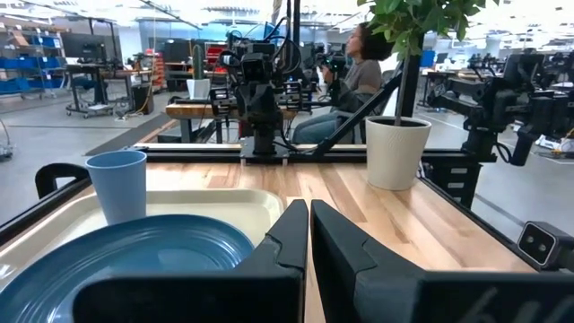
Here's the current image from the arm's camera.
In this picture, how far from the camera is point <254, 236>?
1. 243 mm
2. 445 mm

2

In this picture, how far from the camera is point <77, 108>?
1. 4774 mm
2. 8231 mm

1

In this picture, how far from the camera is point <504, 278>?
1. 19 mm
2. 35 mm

2

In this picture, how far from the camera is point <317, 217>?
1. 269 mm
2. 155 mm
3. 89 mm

3

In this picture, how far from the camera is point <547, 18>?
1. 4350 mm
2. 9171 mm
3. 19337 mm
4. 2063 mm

1

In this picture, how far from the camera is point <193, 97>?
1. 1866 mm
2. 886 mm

1

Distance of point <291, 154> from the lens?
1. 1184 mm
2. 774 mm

2

